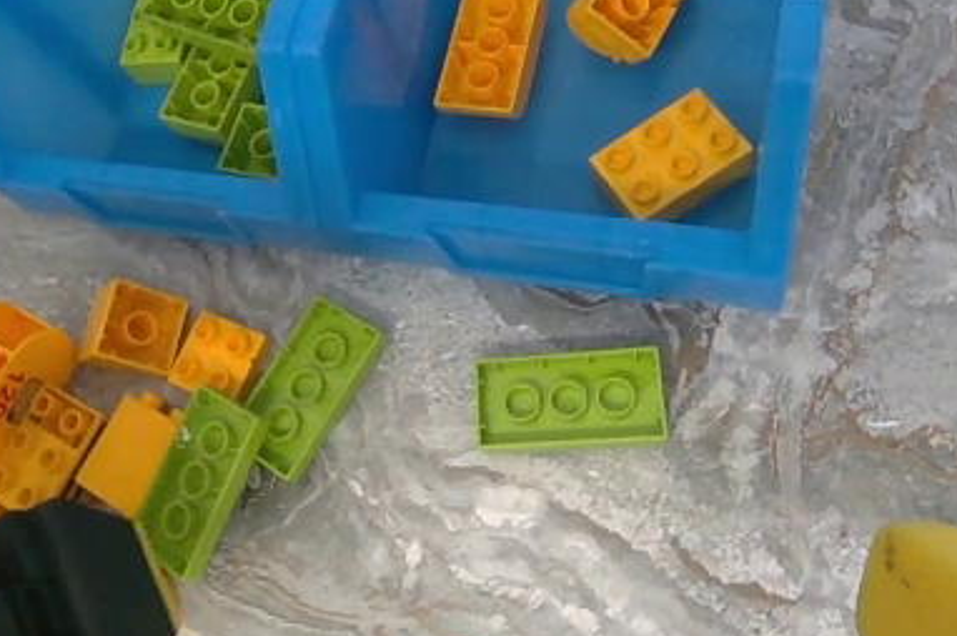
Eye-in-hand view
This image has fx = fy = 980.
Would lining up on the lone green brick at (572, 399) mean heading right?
yes
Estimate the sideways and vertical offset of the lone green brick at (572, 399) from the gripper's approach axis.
2.7 inches right, then 5.2 inches down
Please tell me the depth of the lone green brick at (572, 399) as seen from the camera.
approximately 13.3 inches
